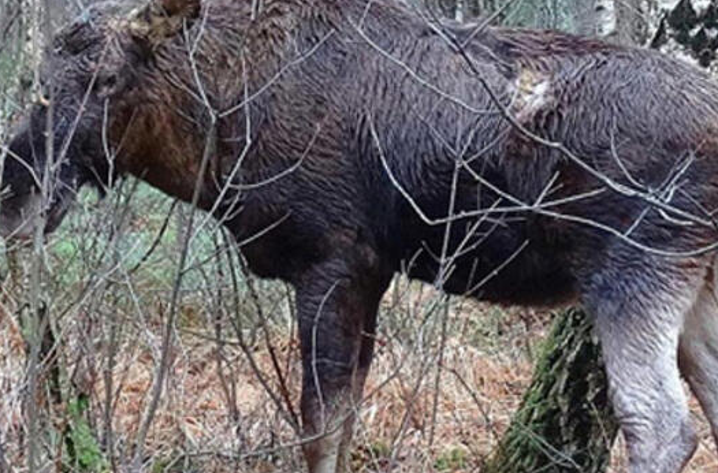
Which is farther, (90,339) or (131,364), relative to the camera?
(131,364)

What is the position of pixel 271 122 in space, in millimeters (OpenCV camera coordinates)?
(-336, -438, 5171)

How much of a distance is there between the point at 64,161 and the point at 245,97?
0.72m

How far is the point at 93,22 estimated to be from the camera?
5.28 metres

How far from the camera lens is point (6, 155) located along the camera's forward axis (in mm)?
5131

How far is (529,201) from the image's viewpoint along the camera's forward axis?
486 centimetres

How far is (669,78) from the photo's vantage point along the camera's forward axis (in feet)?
15.9

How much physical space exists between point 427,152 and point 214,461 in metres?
1.94

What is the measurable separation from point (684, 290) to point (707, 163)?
47cm

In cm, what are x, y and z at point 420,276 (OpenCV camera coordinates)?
(24, 16, 534)

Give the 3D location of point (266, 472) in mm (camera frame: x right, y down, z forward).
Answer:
(-424, 1075, 6136)

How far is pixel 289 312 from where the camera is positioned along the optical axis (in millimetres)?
8053

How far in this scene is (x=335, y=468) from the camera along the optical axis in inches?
212

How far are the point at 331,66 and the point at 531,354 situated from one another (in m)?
3.34

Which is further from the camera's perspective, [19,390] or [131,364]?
[131,364]

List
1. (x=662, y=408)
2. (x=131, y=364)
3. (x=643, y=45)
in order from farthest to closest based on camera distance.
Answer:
(x=131, y=364) → (x=643, y=45) → (x=662, y=408)

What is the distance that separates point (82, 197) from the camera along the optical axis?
6376 mm

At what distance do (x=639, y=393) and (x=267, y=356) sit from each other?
3.27 metres

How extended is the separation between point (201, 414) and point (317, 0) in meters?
2.40

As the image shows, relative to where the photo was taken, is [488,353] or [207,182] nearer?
[207,182]

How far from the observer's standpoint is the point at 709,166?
473 centimetres

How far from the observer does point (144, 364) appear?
24.7 feet

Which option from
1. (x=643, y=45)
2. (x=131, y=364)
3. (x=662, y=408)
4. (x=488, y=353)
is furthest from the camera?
(x=488, y=353)
